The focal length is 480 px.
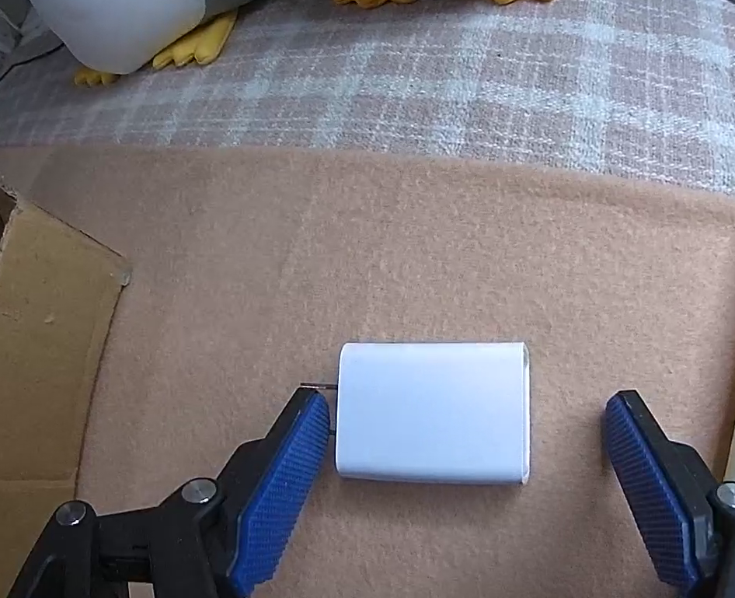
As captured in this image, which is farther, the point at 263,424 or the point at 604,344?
the point at 263,424

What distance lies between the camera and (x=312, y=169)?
17.2 cm

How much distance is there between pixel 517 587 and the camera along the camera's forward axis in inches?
4.33

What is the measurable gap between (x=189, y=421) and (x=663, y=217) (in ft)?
0.56

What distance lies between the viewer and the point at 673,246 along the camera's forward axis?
11.9 centimetres

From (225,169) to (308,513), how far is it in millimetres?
135

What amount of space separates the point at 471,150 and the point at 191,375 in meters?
0.13

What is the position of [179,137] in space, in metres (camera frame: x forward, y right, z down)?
(0.212, -0.094, -0.075)

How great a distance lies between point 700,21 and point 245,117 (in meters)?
0.20

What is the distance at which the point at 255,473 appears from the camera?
0.290ft

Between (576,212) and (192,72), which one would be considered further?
(192,72)

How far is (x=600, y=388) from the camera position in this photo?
0.12m

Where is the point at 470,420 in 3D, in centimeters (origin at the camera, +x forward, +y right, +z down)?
(10.7, 2.3, 2.8)

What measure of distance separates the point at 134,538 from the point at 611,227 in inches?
5.67

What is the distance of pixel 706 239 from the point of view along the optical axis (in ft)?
0.38

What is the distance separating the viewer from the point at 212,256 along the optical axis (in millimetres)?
178

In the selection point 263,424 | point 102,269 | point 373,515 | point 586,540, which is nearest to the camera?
point 586,540

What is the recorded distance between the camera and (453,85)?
0.17 metres

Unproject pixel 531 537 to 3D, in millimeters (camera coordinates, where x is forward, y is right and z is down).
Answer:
(113, 41, 65)

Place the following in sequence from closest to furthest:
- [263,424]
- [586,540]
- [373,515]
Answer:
[586,540] < [373,515] < [263,424]

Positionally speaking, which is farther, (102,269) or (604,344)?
(102,269)

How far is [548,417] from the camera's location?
0.395 ft

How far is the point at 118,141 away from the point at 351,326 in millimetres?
188
